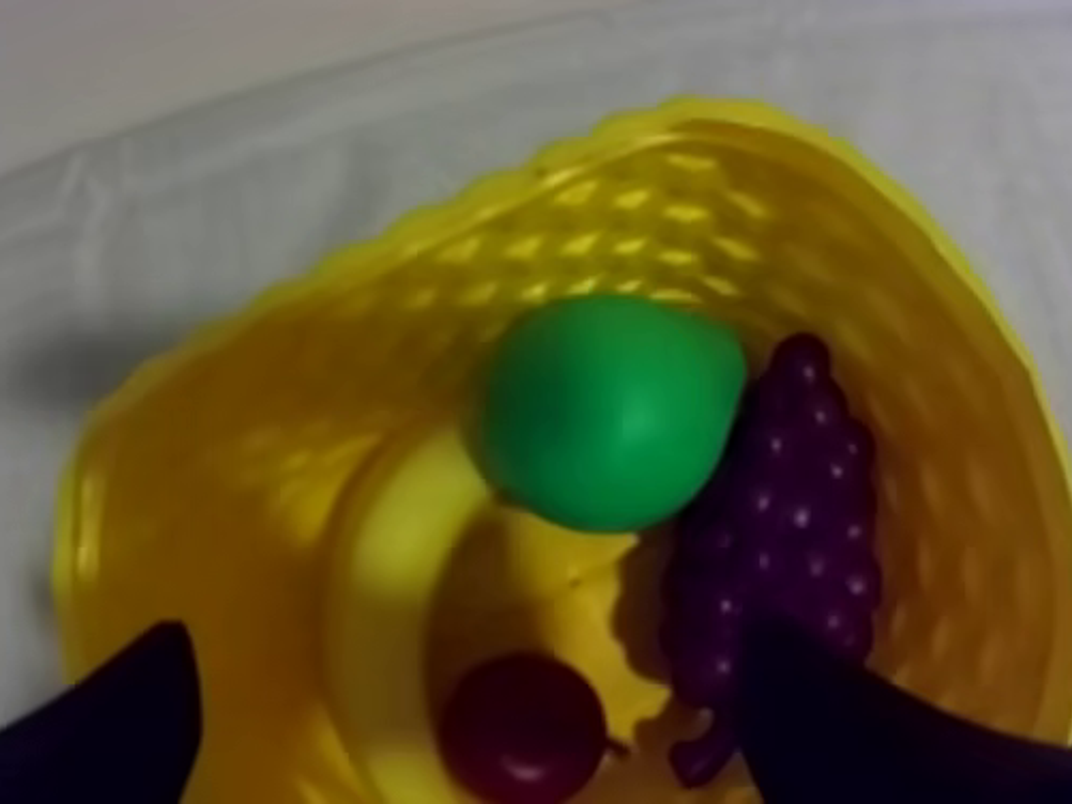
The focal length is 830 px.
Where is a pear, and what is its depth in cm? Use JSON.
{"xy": [608, 411], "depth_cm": 20.6}
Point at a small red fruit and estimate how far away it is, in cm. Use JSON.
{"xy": [525, 728], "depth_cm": 22.6}
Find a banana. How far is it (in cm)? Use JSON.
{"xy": [384, 578], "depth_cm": 24.2}
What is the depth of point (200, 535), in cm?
20.9
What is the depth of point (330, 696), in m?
0.242
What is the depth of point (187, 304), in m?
0.296
